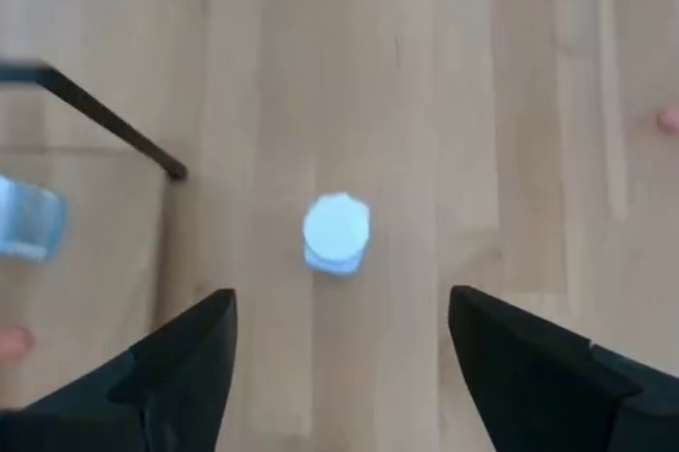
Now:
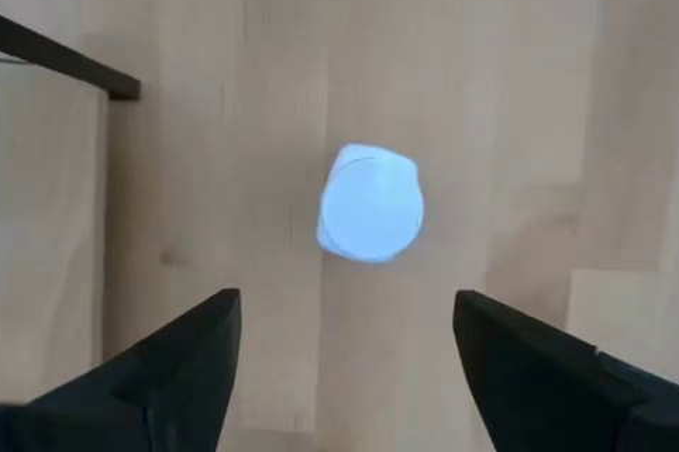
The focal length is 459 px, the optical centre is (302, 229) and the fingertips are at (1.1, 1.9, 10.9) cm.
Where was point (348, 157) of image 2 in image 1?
[322, 201]
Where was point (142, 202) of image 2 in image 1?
[184, 250]
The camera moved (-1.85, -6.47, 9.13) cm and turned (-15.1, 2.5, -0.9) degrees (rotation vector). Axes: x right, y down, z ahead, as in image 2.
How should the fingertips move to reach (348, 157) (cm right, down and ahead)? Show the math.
Same point in image 1: (322, 201)
Lens distortion: small
Without the rotation = (322, 201) rotated by (15.1, -2.5, 0.9) degrees = (304, 75)
Disparity in y = 75 − 157 = -82 px
Pixels from centre = 75 − 229 = -154 px
Depth = (focal length × move down − pixels from centre × move ahead) / disparity = (459 × (-6.47) − (-154) × 9.13) / (-82) = (-2969.73 − (-1406.02)) / (-82) = -1563.71 / (-82) = 19.1 cm
Right of the camera = (x − centre x) × depth / focal length = (348 − 302) × 19.1 / 459 = 1.9 cm
Down from the camera = (y − centre y) × depth / focal length = (157 − 229) × 19.1 / 459 = -3.0 cm
Offset = (right, down, depth) − fingertips = (1.9, -3.0, 19.1) − (1.1, 1.9, 10.9) = (0.8, -4.9, 8.2) cm
Would closing now pinch that exact spot? no
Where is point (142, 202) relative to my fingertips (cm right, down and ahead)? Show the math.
Same point in image 1: (184, 250)
Lens distortion: small
Without the rotation = (184, 250) rotated by (15.1, -2.5, 0.9) degrees = (160, 125)
Disparity in y = 125 − 202 = -77 px
Pixels from centre = 125 − 229 = -104 px
Depth = (focal length × move down − pixels from centre × move ahead) / disparity = (459 × (-6.47) − (-104) × 9.13) / (-77) = (-2969.73 − (-949.52)) / (-77) = -2020.21 / (-77) = 26.2 cm
Right of the camera = (x − centre x) × depth / focal length = (142 − 302) × 26.2 / 459 = -9.1 cm
Down from the camera = (y − centre y) × depth / focal length = (202 − 229) × 26.2 / 459 = -1.5 cm
Offset = (right, down, depth) − fingertips = (-9.1, -1.5, 26.2) − (1.1, 1.9, 10.9) = (-10.2, -3.4, 15.3) cm
Would closing now pinch that exact spot? no
